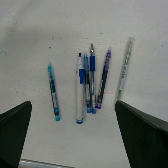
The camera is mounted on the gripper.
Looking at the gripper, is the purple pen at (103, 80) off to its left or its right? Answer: The purple pen at (103, 80)? right.
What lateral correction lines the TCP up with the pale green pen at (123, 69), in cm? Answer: Approximately 9.5 cm right.
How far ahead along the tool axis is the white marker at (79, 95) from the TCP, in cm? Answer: About 8.0 cm, forward only.
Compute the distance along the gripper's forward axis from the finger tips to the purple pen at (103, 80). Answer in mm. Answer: It's 99 mm.
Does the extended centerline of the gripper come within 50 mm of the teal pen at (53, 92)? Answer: No.
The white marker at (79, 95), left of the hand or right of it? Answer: That's right.
